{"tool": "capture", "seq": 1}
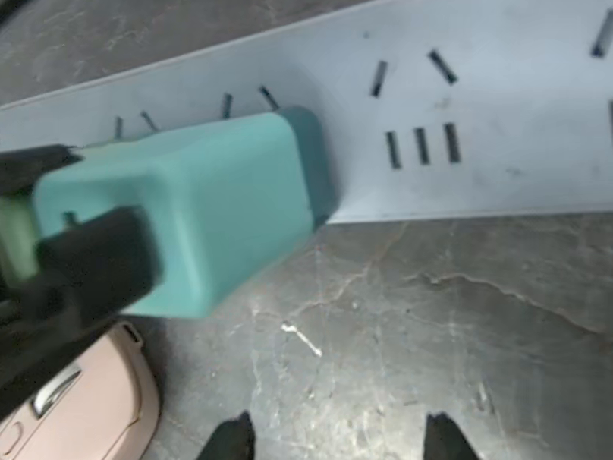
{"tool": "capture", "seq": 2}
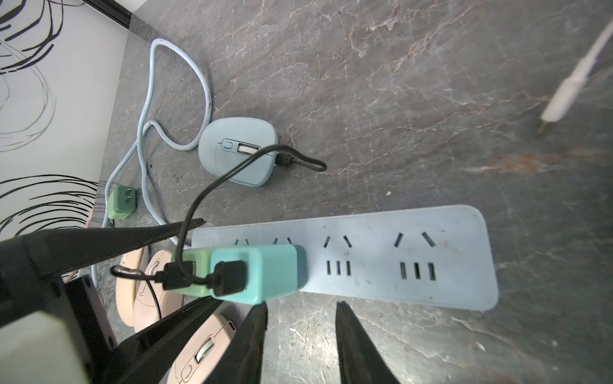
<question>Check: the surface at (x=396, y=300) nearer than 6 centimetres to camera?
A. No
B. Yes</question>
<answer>A</answer>
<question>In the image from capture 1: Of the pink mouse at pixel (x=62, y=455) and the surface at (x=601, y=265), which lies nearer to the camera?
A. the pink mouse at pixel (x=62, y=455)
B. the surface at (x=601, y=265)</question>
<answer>B</answer>
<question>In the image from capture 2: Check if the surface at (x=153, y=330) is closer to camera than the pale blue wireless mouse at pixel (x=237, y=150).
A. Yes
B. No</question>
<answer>A</answer>
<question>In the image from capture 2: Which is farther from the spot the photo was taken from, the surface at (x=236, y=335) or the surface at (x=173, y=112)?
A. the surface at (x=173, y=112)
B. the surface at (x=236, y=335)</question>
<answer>A</answer>
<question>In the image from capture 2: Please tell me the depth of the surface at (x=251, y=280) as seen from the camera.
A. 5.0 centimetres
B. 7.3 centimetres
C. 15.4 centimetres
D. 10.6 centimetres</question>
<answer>D</answer>
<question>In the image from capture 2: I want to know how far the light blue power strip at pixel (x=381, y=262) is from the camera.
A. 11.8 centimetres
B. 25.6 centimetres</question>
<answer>A</answer>
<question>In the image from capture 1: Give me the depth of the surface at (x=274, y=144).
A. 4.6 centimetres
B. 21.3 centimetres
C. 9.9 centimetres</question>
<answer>C</answer>
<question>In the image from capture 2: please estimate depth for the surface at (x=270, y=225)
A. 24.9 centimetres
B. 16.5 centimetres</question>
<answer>B</answer>
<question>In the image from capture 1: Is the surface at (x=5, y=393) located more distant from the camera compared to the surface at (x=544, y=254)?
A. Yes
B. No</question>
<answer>B</answer>
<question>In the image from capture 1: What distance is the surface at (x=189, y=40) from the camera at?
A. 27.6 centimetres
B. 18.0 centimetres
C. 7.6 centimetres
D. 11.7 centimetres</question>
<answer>B</answer>
